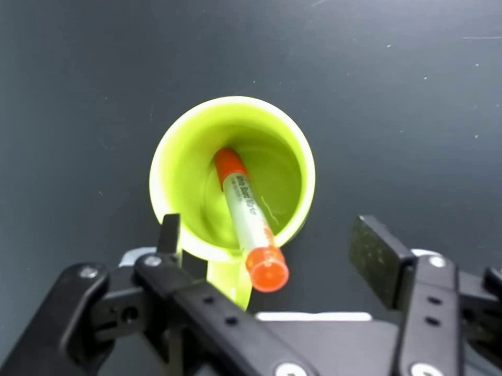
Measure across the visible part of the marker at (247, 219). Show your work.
Real size ≈ 1.6 cm
Endpoints: (233, 225), (264, 214)
Size in the image = √((264 − 233)² + (225 − 214)²) = 33 px
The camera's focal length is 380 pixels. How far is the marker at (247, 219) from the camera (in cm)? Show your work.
Depth = focal length × real size ÷ size in the image = 380 × 1.6 ÷ 33 = 18.4 cm
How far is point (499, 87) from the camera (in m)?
0.252
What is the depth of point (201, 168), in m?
0.275
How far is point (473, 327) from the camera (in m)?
0.113
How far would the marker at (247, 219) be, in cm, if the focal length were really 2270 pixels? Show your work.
Depth = focal length × real size ÷ size in the image = 2270 × 1.6 ÷ 33 = 110.1 cm
